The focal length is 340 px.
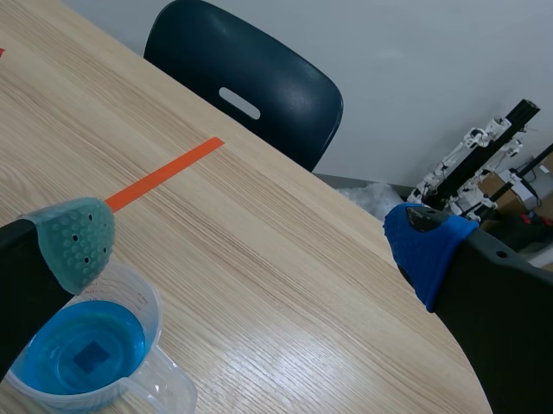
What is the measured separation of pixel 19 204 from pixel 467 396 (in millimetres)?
532

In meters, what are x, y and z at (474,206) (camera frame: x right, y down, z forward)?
(0.902, 0.006, 1.570)

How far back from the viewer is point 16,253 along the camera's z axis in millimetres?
76

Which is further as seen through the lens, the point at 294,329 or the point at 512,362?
the point at 294,329

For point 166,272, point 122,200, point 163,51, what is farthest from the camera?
point 163,51

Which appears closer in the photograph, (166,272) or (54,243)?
(54,243)

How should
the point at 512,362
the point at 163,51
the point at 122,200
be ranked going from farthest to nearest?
the point at 163,51 > the point at 122,200 > the point at 512,362

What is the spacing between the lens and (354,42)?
1149mm

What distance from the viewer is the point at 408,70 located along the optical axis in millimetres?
1278

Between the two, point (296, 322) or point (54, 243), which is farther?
point (296, 322)

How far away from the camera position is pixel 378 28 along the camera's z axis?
3.700 ft

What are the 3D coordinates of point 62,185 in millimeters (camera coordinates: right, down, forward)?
(-243, -21, 371)

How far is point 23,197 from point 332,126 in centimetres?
48.1

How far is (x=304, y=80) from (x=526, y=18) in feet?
3.626

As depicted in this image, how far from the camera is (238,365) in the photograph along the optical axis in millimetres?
317

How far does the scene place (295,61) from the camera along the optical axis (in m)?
0.660

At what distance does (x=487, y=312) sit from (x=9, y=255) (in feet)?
0.356

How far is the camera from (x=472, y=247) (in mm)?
81

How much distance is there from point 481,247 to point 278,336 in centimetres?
30.3

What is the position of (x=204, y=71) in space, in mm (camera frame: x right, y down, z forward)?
(-164, -283, 709)

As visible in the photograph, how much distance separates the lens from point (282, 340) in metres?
0.349

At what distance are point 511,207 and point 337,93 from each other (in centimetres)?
168.5

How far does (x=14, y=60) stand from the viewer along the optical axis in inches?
18.41
